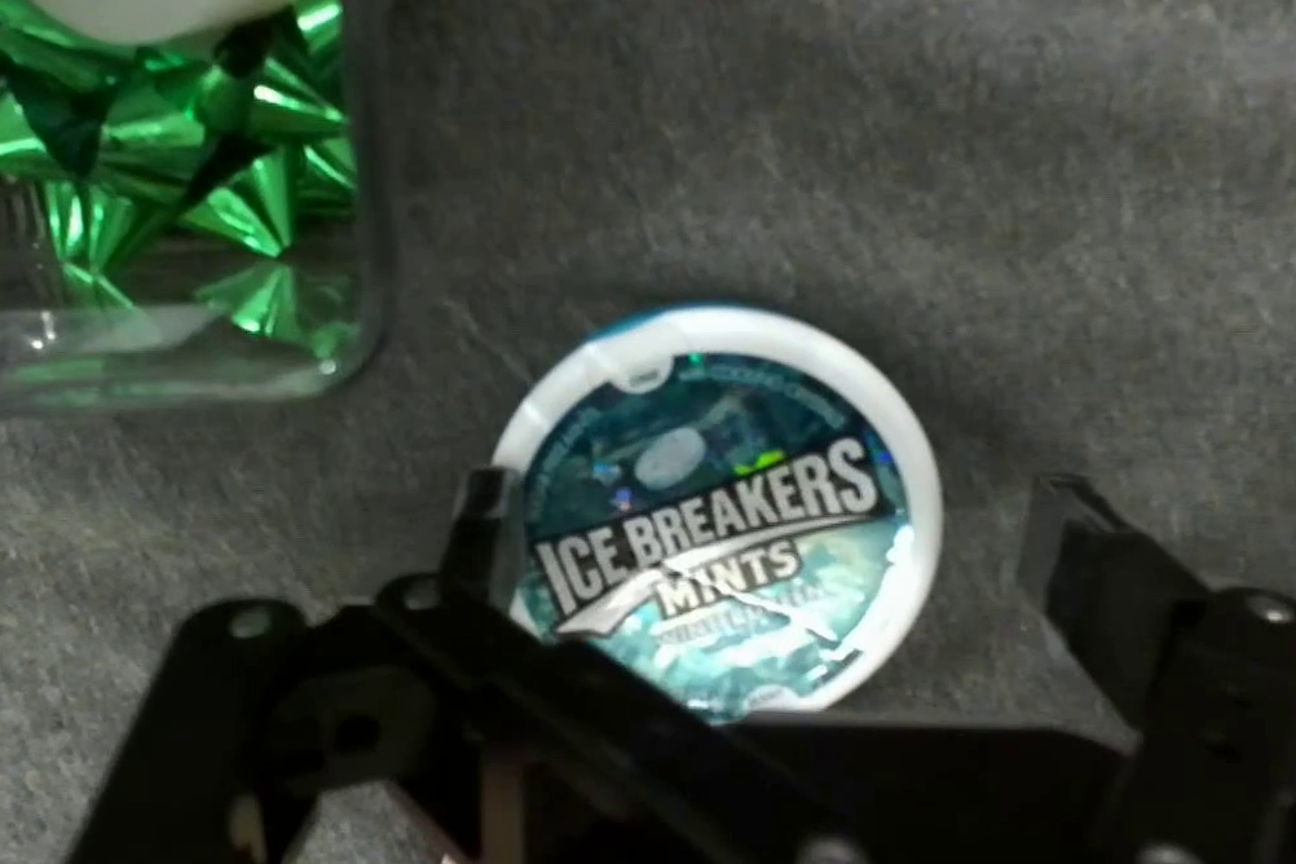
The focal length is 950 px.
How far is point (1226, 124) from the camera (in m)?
0.163
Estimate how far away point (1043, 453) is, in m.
0.179
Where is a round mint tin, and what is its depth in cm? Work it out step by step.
Position in the image: (717, 448)
Endpoints: (521, 406), (924, 601)
Apparent size = √((924 − 521)² + (601 − 406)²) = 448 px
True size ≈ 7.5 cm
Depth = focal length × true size / apparent size = 950 × 7.5 / 448 = 15.9 cm
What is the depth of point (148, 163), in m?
0.133
